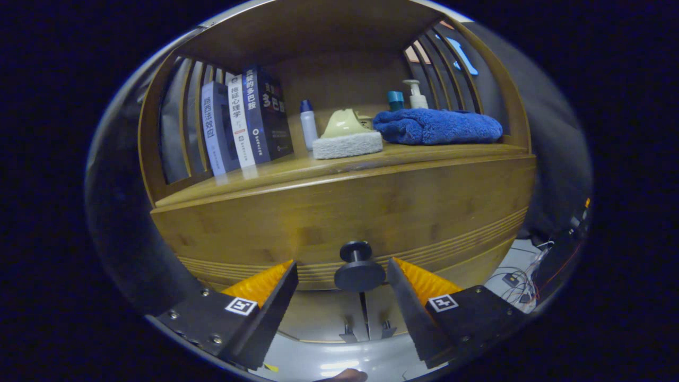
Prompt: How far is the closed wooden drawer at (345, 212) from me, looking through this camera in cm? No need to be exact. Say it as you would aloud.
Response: thirteen centimetres

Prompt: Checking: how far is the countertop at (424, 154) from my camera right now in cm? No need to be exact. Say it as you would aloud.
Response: thirteen centimetres

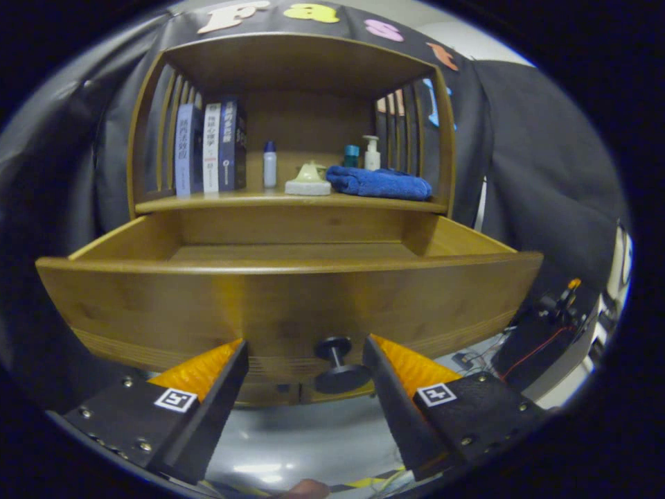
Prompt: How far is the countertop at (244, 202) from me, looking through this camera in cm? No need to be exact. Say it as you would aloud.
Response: twenty-nine centimetres

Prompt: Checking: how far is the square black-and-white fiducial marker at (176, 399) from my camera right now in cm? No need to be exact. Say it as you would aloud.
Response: five centimetres

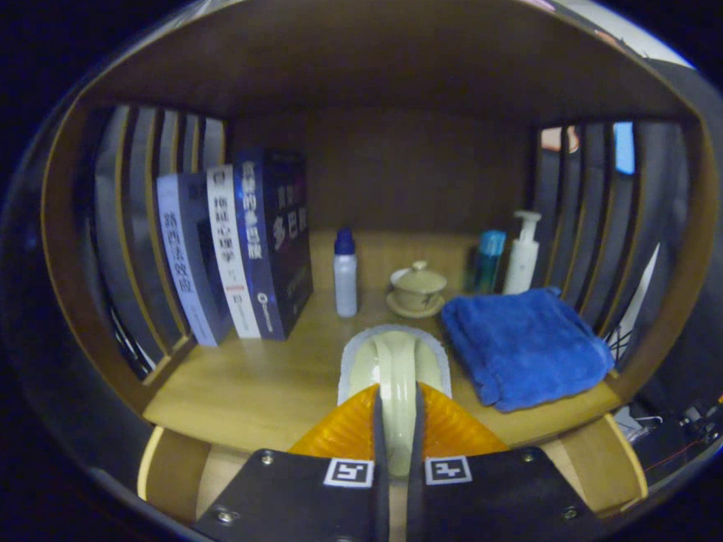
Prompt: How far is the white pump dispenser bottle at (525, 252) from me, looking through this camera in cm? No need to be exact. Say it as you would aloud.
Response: thirty-seven centimetres

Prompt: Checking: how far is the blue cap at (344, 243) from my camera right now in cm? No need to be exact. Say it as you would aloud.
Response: thirty-seven centimetres

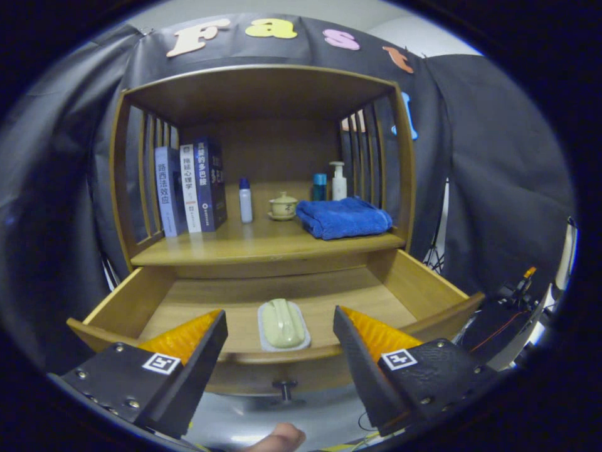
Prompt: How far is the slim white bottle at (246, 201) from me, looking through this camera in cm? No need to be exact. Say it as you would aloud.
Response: forty-seven centimetres

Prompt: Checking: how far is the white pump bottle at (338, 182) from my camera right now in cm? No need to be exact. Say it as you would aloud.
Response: fifty centimetres

